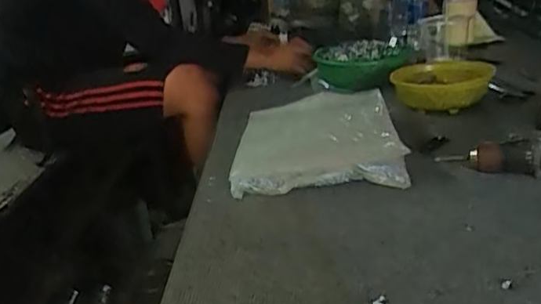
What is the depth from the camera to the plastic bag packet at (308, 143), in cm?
99.0
